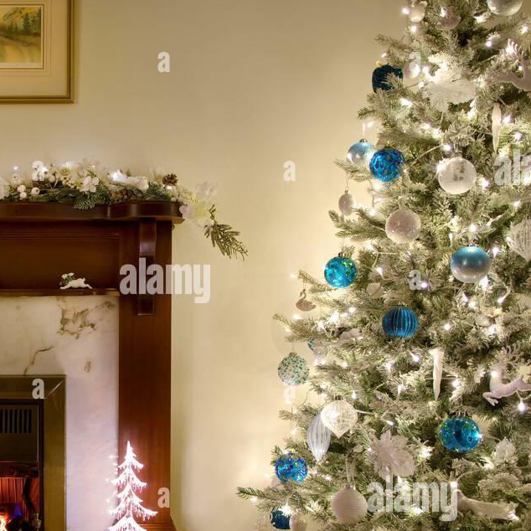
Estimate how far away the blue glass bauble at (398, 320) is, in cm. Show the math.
Opposite edges: (381, 322), (419, 322)
Actual size ≈ 13.0 cm
Size in the image = 419 − 381 = 38 px
Focal length ≈ 790 px
Depth = focal length × actual size ÷ size in the image = 790 × 13.0 ÷ 38 = 270.3 cm
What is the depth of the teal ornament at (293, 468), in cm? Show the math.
Opposite edges: (274, 468), (308, 468)
Actual size ≈ 13.1 cm
Size in the image = 308 − 274 = 34 px
Depth = focal length × actual size ÷ size in the image = 790 × 13.1 ÷ 34 = 304.4 cm
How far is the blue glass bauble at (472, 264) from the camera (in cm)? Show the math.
Opposite edges: (449, 264), (491, 264)
Actual size ≈ 14.4 cm
Size in the image = 491 − 449 = 42 px
Depth = focal length × actual size ÷ size in the image = 790 × 14.4 ÷ 42 = 270.9 cm
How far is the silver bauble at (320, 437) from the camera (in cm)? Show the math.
Opposite edges: (320, 413), (315, 460)
Actual size ≈ 17.5 cm
Size in the image = √((320 − 315)² + (460 − 413)²) = 47 px
Depth = focal length × actual size ÷ size in the image = 790 × 17.5 ÷ 47 = 294.1 cm
